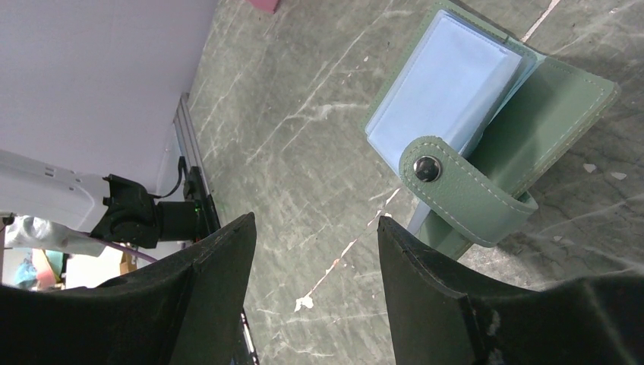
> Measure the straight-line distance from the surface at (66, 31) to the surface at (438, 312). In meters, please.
0.688
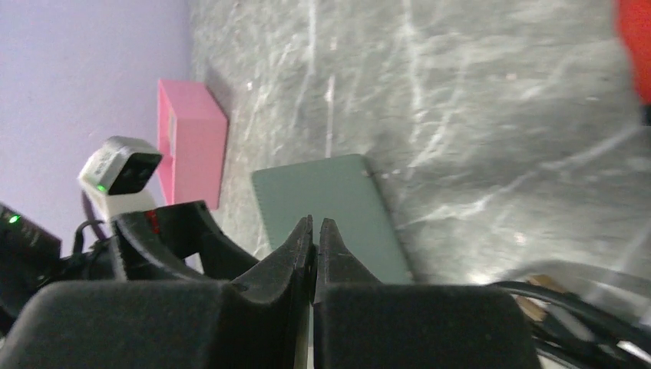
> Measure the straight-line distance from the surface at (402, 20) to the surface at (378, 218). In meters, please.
0.125
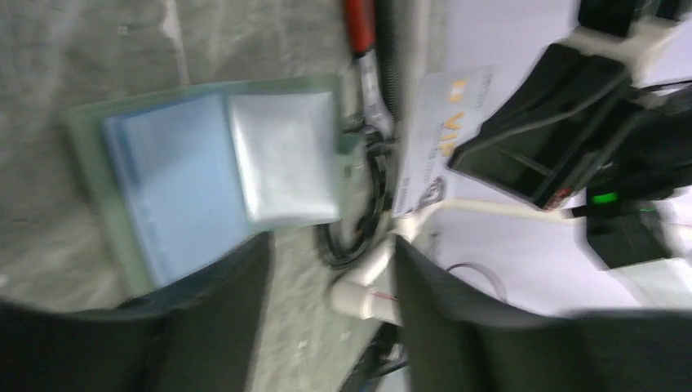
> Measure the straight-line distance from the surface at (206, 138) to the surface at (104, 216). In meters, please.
0.063
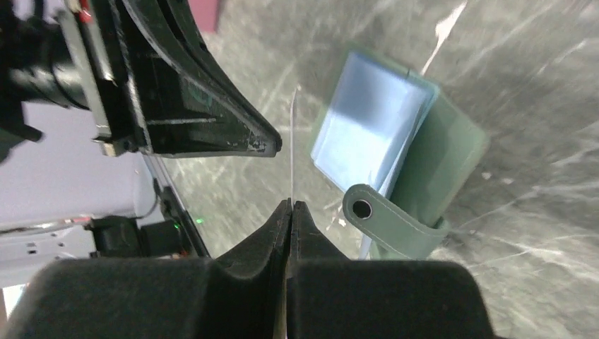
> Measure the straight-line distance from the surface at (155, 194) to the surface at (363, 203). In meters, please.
0.595
